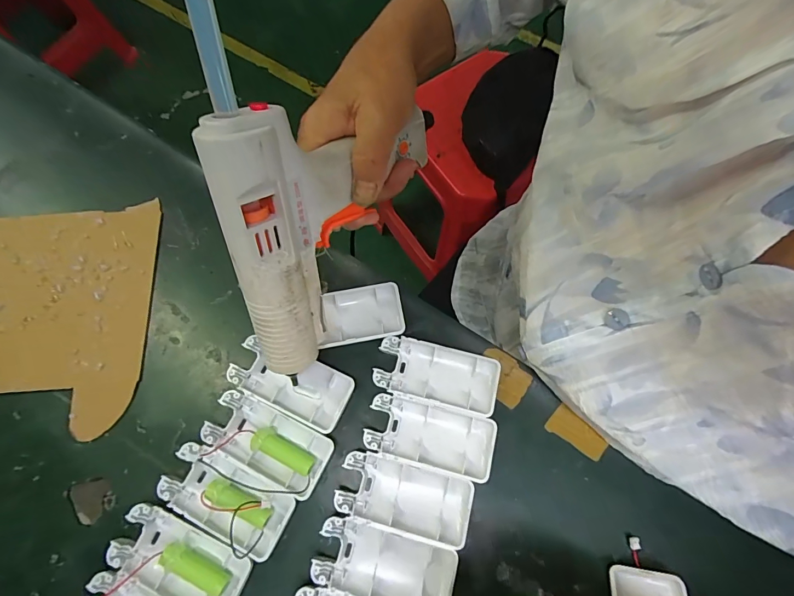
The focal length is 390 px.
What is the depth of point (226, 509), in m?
0.275
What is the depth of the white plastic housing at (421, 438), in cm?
30.0
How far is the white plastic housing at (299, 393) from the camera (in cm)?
31.2
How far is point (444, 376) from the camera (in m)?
0.307
